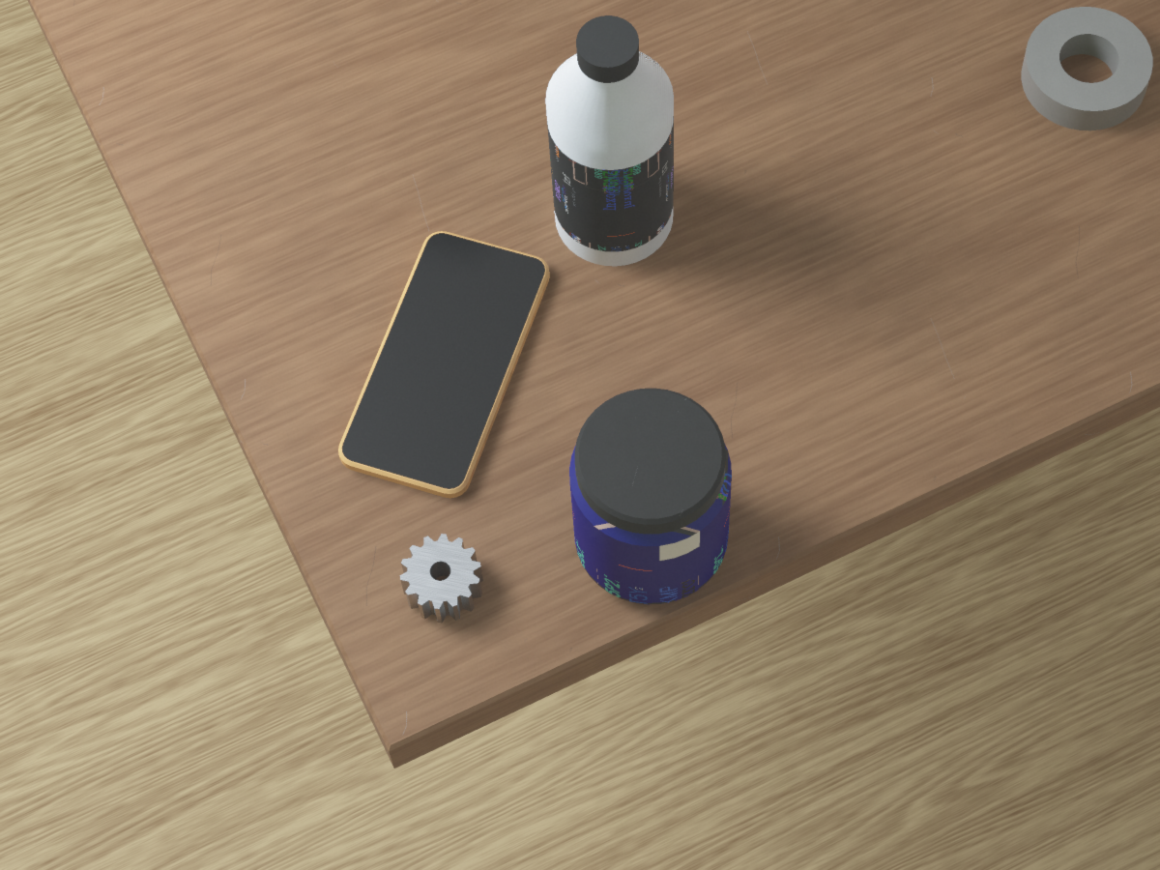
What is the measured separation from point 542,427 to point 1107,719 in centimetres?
83.1

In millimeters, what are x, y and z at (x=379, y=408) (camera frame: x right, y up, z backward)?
(-103, 14, -1248)

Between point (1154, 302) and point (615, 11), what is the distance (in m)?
0.34

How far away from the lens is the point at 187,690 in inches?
76.99

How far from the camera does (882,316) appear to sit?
1271mm

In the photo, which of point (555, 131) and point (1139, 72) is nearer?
point (555, 131)

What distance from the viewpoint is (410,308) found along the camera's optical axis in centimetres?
127.3

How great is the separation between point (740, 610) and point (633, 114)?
0.85 m

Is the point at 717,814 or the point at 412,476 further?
the point at 717,814

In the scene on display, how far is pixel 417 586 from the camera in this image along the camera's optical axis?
3.913ft

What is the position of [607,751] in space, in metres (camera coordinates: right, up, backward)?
(0.022, -0.250, -1.922)

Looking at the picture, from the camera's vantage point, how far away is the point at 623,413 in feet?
3.75

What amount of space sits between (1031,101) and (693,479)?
0.34 meters

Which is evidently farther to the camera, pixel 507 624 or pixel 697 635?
pixel 697 635

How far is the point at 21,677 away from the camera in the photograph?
1965 mm

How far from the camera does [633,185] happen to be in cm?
122.1

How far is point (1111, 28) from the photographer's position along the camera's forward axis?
1323 millimetres

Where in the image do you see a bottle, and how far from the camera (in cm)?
(611, 146), 118.9 cm
